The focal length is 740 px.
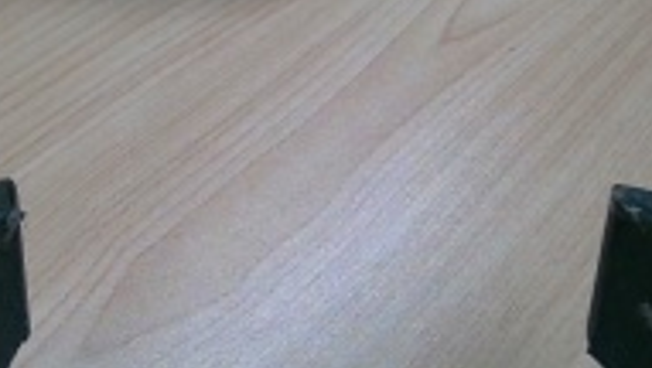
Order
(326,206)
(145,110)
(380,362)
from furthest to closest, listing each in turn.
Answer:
(145,110), (326,206), (380,362)

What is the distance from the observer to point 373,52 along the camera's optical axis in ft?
0.686

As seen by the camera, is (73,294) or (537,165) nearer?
(73,294)

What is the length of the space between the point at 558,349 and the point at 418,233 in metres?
0.037

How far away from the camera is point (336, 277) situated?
158 mm

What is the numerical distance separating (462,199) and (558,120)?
0.120ft

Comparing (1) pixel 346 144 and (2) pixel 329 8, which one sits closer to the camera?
(1) pixel 346 144

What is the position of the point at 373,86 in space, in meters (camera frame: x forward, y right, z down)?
(0.200, 0.012, -0.026)

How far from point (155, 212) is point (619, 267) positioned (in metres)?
0.107

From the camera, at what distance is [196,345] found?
14.7cm

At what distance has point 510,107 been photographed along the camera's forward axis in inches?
7.63

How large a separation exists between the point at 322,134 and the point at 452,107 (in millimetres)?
34

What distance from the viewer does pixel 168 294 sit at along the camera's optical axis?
0.155 m

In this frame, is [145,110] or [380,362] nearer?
[380,362]

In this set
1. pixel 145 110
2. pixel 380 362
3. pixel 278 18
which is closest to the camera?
pixel 380 362

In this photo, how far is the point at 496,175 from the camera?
17.8 centimetres

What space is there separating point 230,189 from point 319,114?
3.3 cm

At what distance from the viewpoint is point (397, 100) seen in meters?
0.196

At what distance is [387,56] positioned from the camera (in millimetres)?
208

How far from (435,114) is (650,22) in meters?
0.072

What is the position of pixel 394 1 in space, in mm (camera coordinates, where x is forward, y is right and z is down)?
(226, 20, -55)

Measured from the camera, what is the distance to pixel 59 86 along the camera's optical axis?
200 millimetres

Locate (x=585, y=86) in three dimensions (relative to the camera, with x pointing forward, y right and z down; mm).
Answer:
(199, 66, -25)
